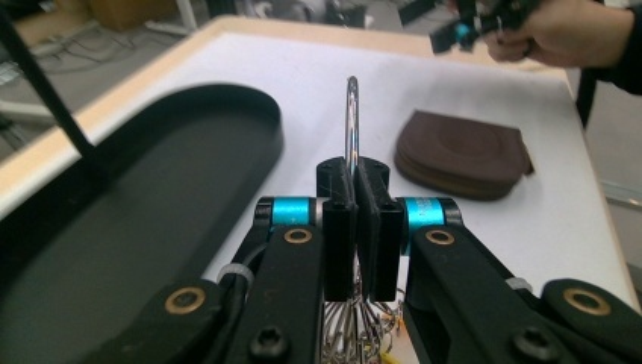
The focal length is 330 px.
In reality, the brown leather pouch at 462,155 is 11 centimeters wide.
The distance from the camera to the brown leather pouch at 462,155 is 27 centimeters.
